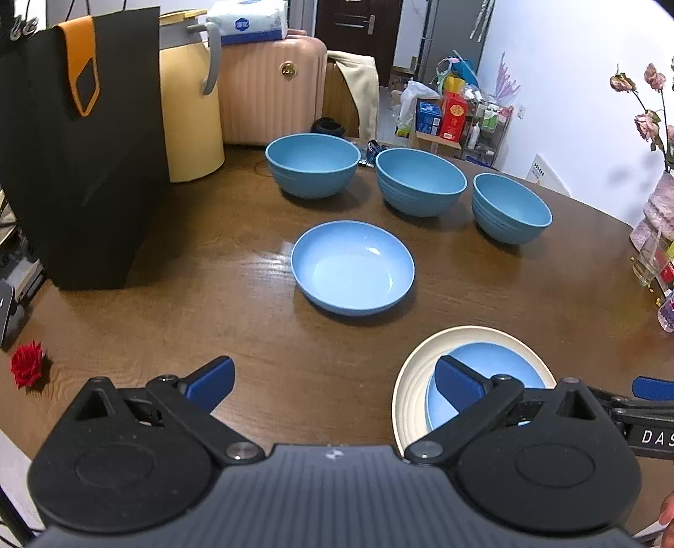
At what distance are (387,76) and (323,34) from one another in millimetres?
1200

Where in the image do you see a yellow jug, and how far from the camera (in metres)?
(190,106), 0.423 metres

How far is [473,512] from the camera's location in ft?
0.13

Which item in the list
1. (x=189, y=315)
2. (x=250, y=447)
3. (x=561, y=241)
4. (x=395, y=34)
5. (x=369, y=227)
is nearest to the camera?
(x=250, y=447)

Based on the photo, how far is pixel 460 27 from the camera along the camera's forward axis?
2.07 metres

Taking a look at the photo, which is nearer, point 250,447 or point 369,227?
point 250,447

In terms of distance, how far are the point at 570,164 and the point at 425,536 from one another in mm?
1582

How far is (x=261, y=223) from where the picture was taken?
1.494 ft

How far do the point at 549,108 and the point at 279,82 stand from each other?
1.55 meters

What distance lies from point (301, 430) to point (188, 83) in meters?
0.52

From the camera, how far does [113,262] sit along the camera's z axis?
325 millimetres

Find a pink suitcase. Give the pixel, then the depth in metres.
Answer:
(270, 89), 0.512 metres

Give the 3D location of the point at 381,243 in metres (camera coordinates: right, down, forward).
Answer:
(0.060, -0.051, 0.414)

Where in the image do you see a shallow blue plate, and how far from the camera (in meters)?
(353,267), 0.400 meters

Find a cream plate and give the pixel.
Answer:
(415, 380)

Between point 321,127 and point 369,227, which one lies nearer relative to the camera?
point 369,227

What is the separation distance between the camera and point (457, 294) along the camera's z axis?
1.301ft

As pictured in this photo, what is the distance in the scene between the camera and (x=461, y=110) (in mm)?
1659

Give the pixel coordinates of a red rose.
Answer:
[28, 365]

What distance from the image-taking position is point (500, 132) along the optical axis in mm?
1816

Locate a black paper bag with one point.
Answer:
(80, 169)

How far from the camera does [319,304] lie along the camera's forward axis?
34.0 centimetres

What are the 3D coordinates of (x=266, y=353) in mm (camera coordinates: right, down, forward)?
(-72, 75, 316)
